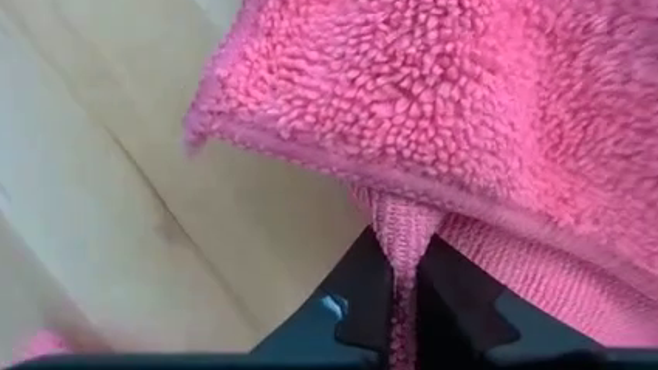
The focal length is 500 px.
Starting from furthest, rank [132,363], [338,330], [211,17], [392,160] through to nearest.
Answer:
[211,17]
[392,160]
[338,330]
[132,363]

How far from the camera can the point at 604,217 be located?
0.354 feet

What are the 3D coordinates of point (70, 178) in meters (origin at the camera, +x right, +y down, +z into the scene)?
(-0.079, -0.002, 0.158)

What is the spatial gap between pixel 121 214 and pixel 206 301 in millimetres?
37

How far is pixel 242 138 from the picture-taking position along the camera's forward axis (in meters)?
0.09

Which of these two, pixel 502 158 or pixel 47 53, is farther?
pixel 47 53

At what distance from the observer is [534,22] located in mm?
102

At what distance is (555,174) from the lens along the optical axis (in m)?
0.11

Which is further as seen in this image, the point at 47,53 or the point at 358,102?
the point at 47,53

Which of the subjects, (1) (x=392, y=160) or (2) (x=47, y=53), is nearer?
(1) (x=392, y=160)

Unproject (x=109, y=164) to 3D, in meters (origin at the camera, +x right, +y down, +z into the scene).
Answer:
(-0.066, -0.006, 0.154)

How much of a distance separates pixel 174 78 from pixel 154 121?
1.4cm

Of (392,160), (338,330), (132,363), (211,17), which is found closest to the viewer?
(132,363)

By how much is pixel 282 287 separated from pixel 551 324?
0.324 ft

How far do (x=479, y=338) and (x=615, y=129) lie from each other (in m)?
0.07

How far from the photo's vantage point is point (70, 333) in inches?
6.71

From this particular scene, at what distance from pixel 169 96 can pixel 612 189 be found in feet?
0.39

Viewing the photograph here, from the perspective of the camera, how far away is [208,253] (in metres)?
0.15

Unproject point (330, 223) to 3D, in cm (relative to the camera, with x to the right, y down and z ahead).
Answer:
(0.1, 1.1, 14.5)

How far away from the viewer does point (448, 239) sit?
0.347 feet

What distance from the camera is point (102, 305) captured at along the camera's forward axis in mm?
167

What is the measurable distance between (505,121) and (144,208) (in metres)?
0.11

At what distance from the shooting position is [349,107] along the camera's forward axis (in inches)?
3.58
